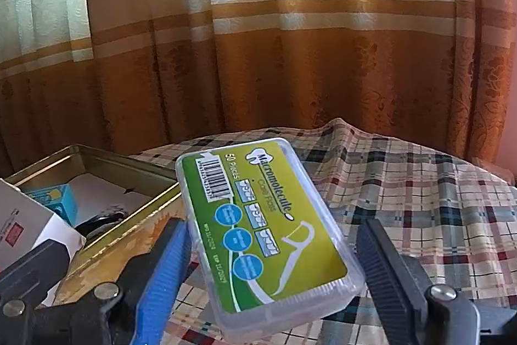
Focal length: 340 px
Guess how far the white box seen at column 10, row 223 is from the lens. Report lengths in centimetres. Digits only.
12.2

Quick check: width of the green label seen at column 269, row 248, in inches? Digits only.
1.6

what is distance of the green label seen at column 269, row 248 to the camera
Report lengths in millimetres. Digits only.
107

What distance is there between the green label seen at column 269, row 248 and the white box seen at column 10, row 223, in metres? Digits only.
0.126

